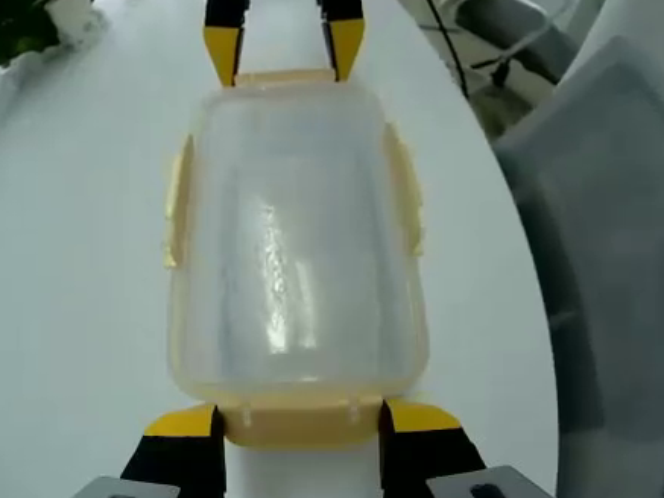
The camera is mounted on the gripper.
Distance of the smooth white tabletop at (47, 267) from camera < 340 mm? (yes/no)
Yes
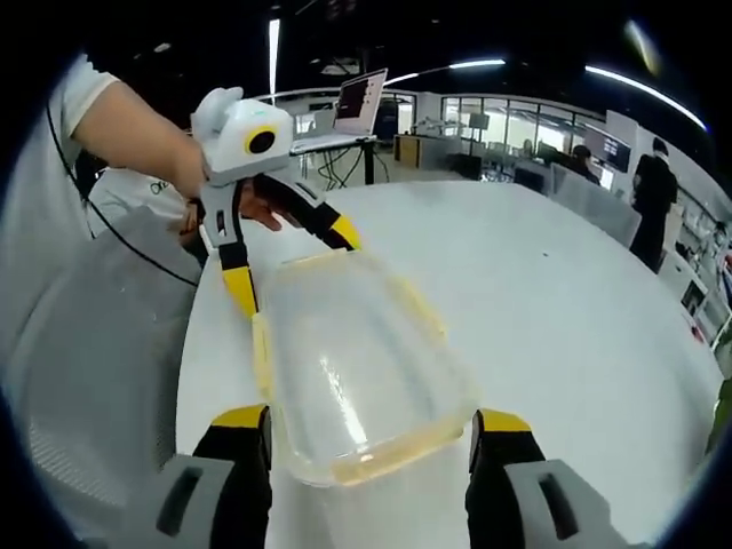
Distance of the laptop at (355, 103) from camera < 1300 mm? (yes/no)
Yes
